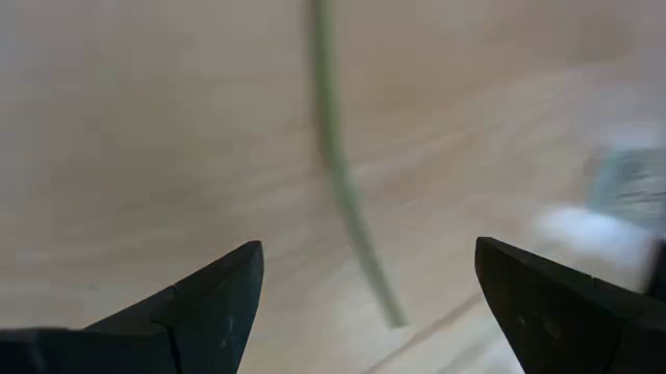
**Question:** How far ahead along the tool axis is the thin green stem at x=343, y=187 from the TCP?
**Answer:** 1.5 inches

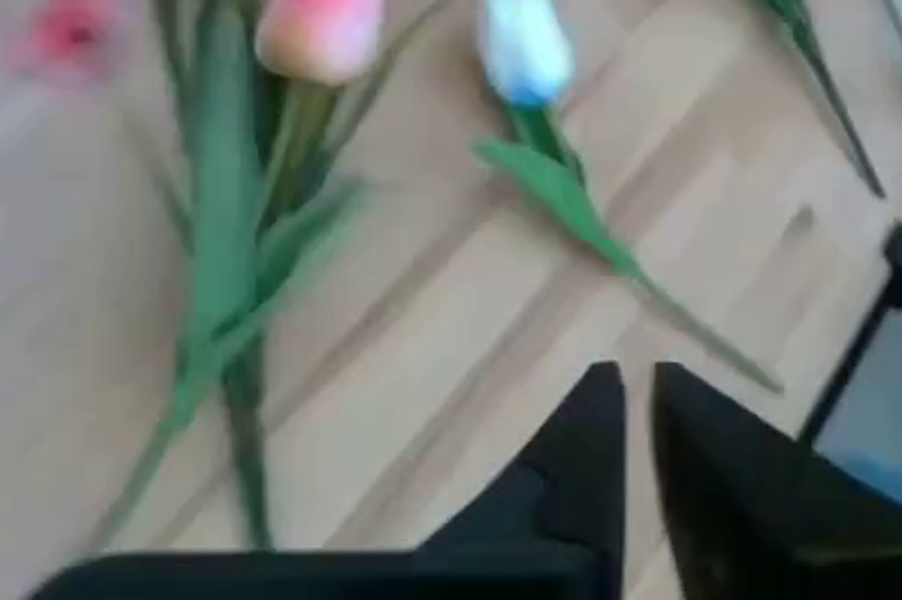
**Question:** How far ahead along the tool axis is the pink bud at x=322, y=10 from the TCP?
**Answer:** 5.3 inches

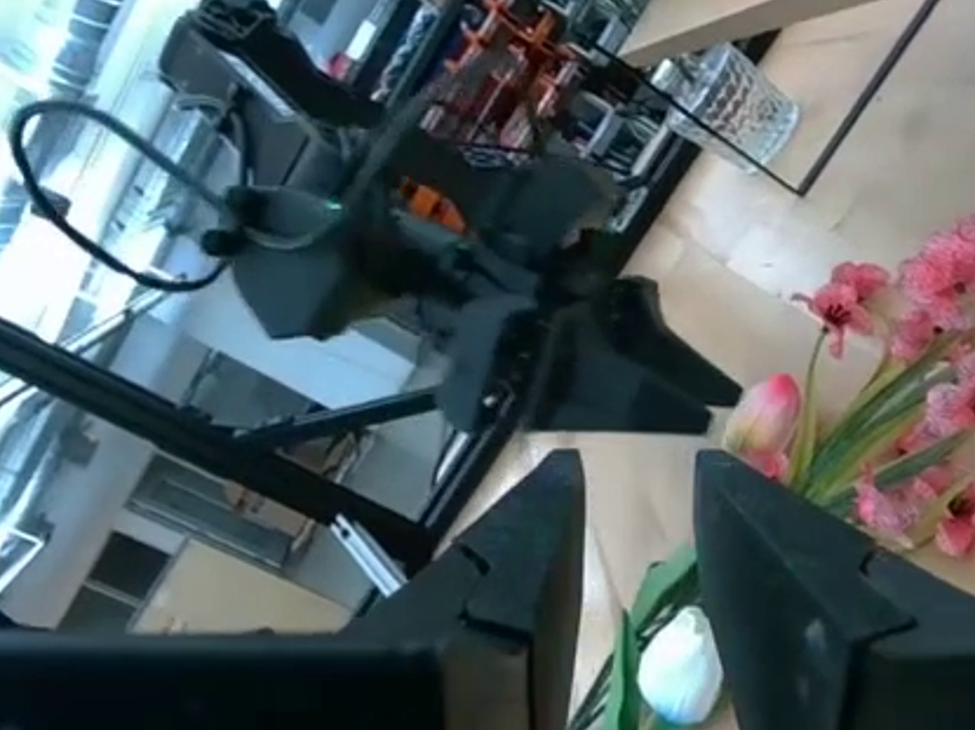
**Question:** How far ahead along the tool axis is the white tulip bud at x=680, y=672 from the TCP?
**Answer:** 5.4 inches

